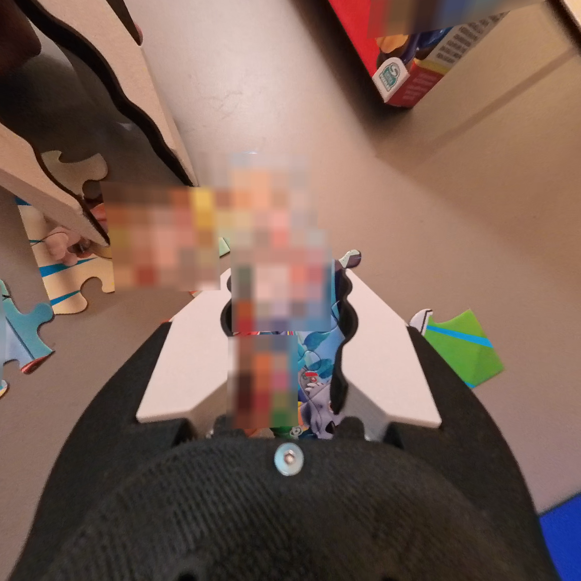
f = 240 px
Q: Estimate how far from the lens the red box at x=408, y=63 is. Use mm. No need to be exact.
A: 123
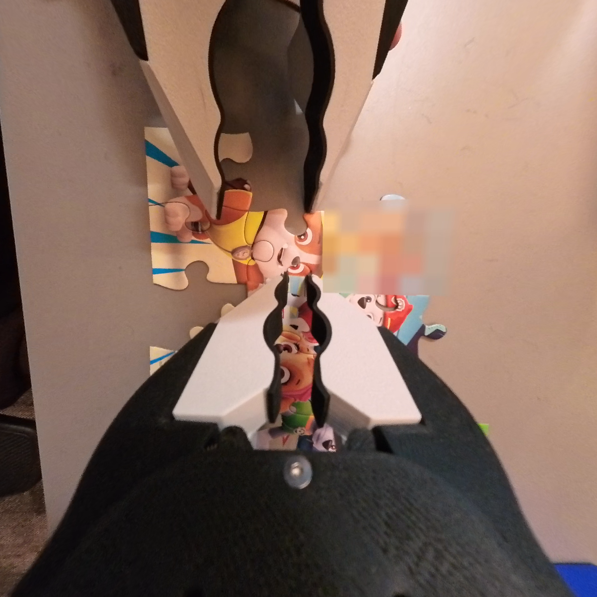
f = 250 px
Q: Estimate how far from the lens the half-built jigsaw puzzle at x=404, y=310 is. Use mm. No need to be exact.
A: 164
